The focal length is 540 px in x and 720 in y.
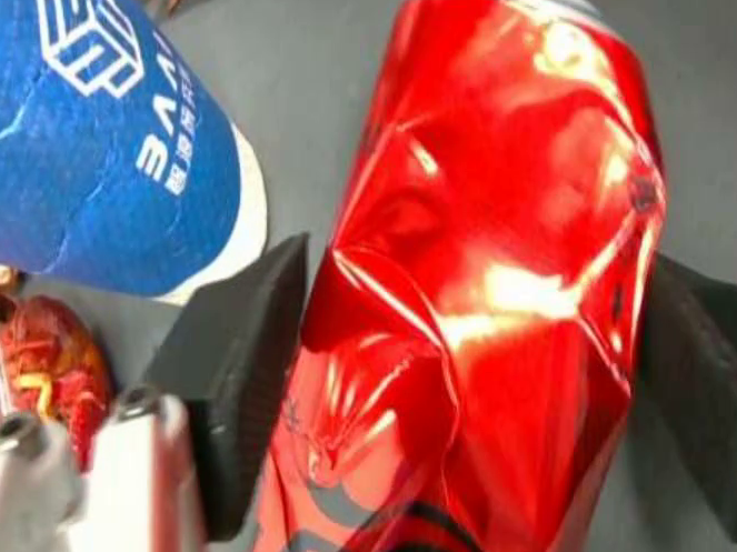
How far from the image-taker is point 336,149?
189 millimetres

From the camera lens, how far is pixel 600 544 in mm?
122

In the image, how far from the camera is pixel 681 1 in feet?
0.446

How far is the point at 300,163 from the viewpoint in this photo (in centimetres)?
19.7

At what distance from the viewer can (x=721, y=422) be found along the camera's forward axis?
8.3cm

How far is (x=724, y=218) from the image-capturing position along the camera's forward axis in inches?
4.74

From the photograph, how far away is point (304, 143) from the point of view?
198mm

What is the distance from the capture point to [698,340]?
0.088 metres

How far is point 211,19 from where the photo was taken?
0.795 ft

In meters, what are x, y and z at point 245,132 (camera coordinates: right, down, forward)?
(-0.048, -0.043, 0.216)

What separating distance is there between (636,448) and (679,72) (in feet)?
0.242

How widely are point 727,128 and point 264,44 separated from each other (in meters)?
0.169

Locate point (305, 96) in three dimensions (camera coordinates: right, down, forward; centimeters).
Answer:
(-2.3, -5.1, 20.3)

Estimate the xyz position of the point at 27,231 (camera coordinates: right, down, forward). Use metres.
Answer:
(-0.080, -0.008, 0.133)
